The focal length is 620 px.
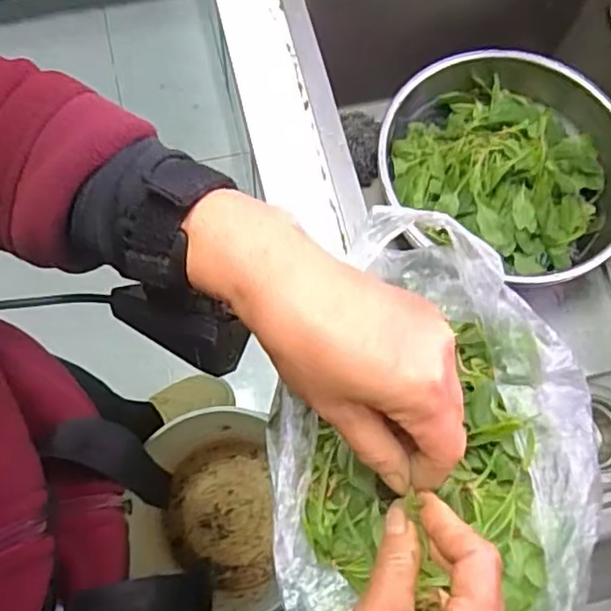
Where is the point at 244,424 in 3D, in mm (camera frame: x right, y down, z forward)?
(-109, 211, 1098)

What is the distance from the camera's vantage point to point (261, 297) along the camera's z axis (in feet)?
0.831

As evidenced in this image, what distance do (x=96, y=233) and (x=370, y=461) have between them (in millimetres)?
160

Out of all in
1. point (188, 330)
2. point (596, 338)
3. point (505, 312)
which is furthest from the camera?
point (596, 338)

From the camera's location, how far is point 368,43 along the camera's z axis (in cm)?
71.6

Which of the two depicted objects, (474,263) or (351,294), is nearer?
(351,294)

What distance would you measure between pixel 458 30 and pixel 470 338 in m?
0.459

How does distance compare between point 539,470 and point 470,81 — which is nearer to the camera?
point 539,470

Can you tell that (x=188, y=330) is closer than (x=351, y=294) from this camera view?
No

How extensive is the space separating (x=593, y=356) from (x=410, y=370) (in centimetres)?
59.2

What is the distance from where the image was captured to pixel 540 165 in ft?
2.222

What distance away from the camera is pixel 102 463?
1.162 feet

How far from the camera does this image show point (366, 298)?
0.849 ft

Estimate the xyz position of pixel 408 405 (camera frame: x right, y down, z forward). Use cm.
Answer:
(4.1, 4.0, 25.0)

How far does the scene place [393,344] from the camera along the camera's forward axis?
0.250 meters

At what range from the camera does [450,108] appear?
30.37 inches

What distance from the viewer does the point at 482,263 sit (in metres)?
0.400

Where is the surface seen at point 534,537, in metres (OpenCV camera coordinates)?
(0.144, 0.146, 0.393)

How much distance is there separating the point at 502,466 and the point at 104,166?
12.14 inches

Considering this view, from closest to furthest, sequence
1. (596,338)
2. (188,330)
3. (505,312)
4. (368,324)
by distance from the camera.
(368,324)
(188,330)
(505,312)
(596,338)

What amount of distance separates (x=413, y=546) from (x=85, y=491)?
194 mm

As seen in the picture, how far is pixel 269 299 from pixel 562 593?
25.6 centimetres

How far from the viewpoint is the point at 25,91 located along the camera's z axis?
263mm
